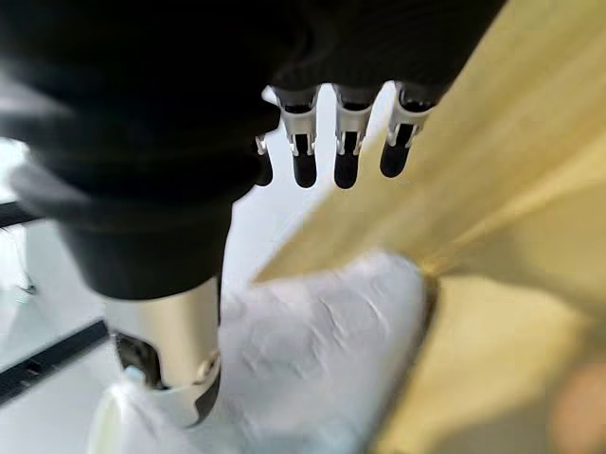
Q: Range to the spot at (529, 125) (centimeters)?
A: ~14.4 cm
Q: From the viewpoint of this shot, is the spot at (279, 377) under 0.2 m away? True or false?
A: True
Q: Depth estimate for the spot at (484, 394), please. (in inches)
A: ~4.3 in
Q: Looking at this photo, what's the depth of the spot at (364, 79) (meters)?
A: ~0.075 m
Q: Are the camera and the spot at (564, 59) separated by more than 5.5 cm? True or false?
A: True
